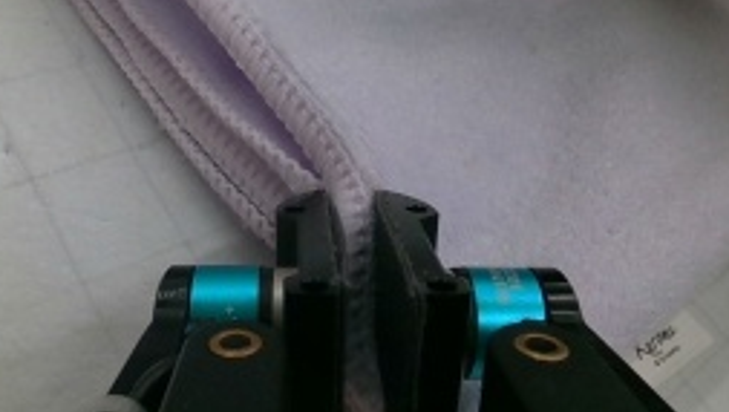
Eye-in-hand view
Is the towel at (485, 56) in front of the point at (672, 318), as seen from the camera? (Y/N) N
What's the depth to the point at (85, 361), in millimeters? I'd estimate 94 mm.
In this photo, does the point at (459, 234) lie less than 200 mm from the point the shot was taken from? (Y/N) Y
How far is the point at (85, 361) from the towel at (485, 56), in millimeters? Approximately 117 mm.
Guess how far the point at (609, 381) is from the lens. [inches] The depth is 2.6 in.
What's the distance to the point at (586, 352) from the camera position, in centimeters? Roughly 7.1 cm from the viewpoint.
